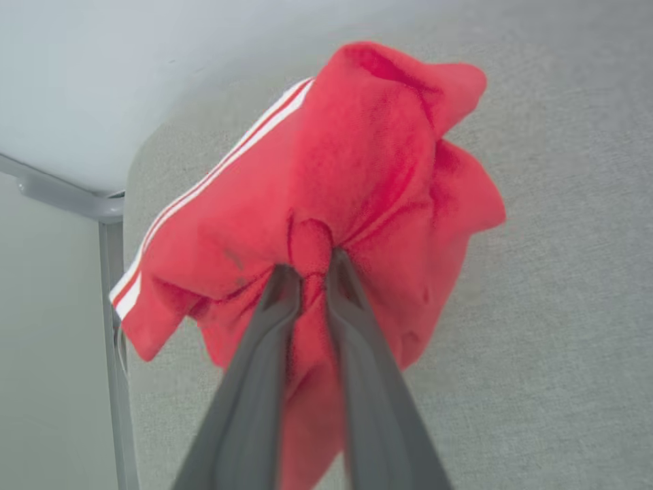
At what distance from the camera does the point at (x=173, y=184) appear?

32.1 centimeters, roughly.

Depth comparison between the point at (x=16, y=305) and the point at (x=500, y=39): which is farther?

Farther: the point at (x=16, y=305)

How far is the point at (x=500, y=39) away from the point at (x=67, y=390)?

My estimate is 77.0 centimeters.

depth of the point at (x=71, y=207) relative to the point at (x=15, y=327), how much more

About 15.1 centimeters.

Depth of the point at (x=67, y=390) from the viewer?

About 54.8 centimeters from the camera.

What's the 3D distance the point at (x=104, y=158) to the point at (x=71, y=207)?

Somewhere around 13.5 centimeters.

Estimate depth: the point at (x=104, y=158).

Its depth is about 60.4 centimeters.

